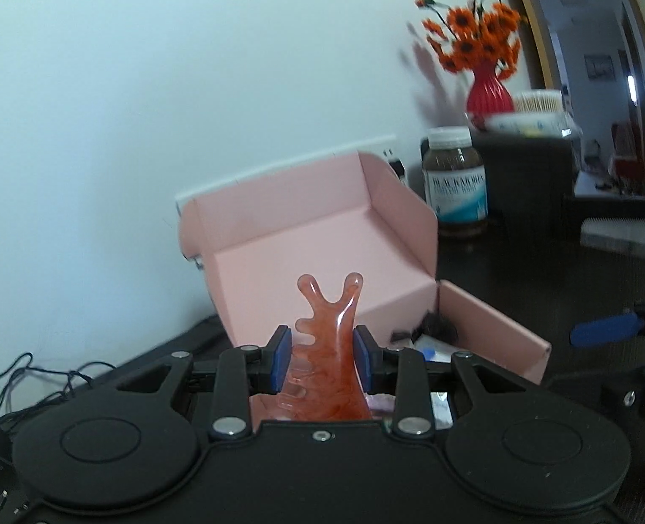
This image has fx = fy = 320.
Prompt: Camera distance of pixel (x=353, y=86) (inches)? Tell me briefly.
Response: Pixel (x=353, y=86) lies at roughly 19.5 inches from the camera.

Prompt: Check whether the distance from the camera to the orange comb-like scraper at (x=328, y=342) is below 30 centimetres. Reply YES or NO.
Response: YES

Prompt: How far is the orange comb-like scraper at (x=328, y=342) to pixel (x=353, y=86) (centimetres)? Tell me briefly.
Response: Pixel (x=353, y=86) lies at a distance from the orange comb-like scraper at (x=328, y=342) of about 49.4 centimetres.

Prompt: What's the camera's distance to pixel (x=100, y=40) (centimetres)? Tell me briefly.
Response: Pixel (x=100, y=40) has a depth from the camera of 25.1 centimetres.

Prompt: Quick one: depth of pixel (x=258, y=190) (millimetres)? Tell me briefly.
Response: The range from the camera to pixel (x=258, y=190) is 287 millimetres.

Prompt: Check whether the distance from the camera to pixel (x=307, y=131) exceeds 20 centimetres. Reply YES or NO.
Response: YES

